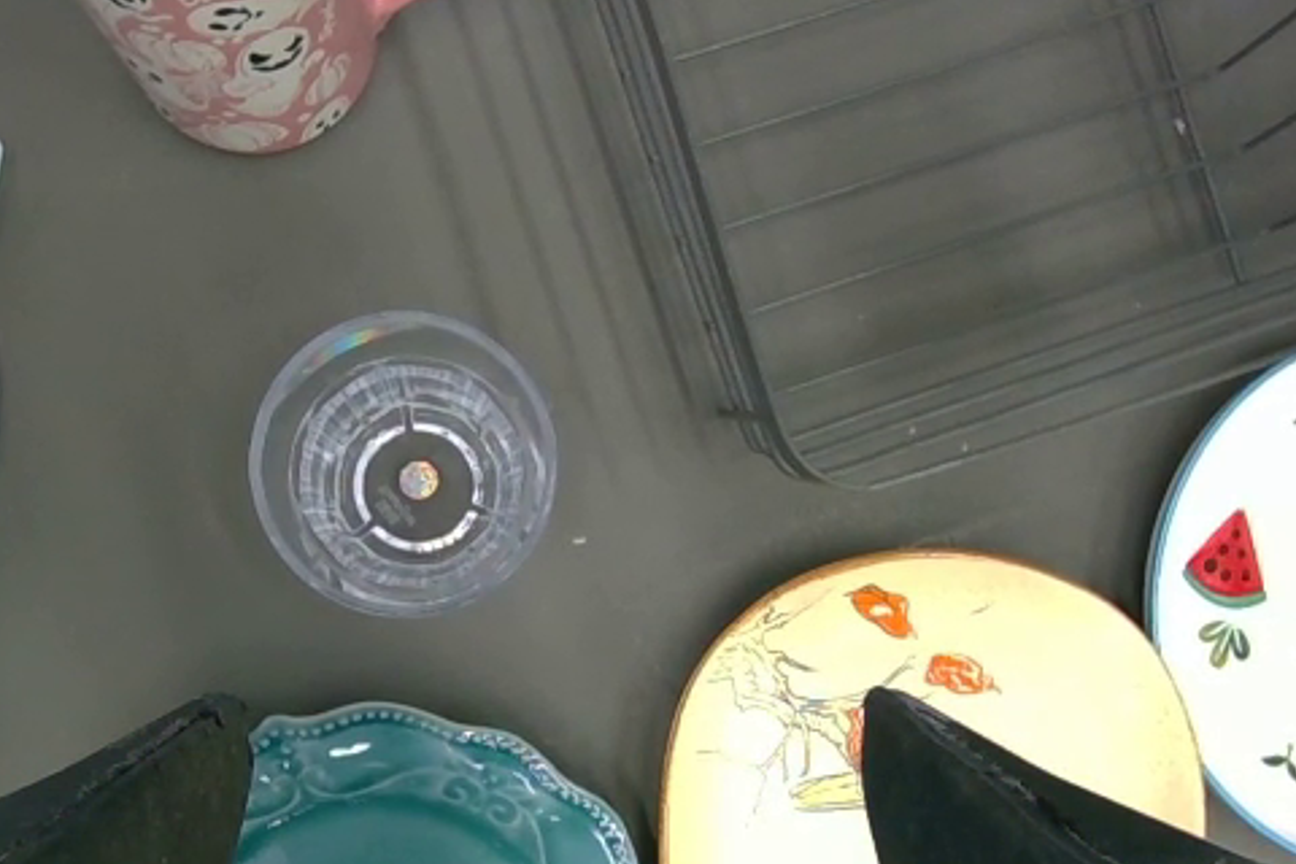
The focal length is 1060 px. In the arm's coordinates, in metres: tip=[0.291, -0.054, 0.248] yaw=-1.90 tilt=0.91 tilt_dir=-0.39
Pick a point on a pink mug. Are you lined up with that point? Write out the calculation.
Pink mug: at (244, 33)
Where the gripper would land, going straight down: (512, 661)
Gap right in the image ≈ -0.074 m
Gap up in the image ≈ 0.174 m
Image right, in the arm's axes = (cos(yaw), sin(yaw)) = (cos(-1.90), sin(-1.90)) = (-0.323, -0.946)
Image up, in the arm's axes = (-sin(yaw), cos(yaw)) = (0.946, -0.323)
Move = gap right * image right + gap up * image up = -0.074 * (-0.323, -0.946) + 0.174 * (0.946, -0.323) = (0.189, 0.014) m
Goal = tip + move = (0.291, -0.054) + (0.189, 0.014) = (0.480, -0.040) m
Length of the move = sqrt(0.189^2 + 0.014^2) = 0.190 m
Lined up (within 0.02 m)? 0.190 >= 0.02, so no
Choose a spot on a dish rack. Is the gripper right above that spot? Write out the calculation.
Dish rack: at (989, 190)
Where the gripper would land, going straight down: (512, 661)
Gap right in the image ≈ 0.178 m
Gap up in the image ≈ 0.173 m
Image right, in the arm's axes = (cos(yaw), sin(yaw)) = (cos(-1.90), sin(-1.90)) = (-0.323, -0.946)
Image up, in the arm's axes = (-sin(yaw), cos(yaw)) = (0.946, -0.323)
Move = gap right * image right + gap up * image up = 0.178 * (-0.323, -0.946) + 0.173 * (0.946, -0.323) = (0.106, -0.224) m
Goal = tip + move = (0.291, -0.054) + (0.106, -0.224) = (0.397, -0.278) m
Length of the move = sqrt(0.106^2 + (-0.224)^2) = 0.248 m
Lined up (within 0.02 m)? 0.248 >= 0.02, so no
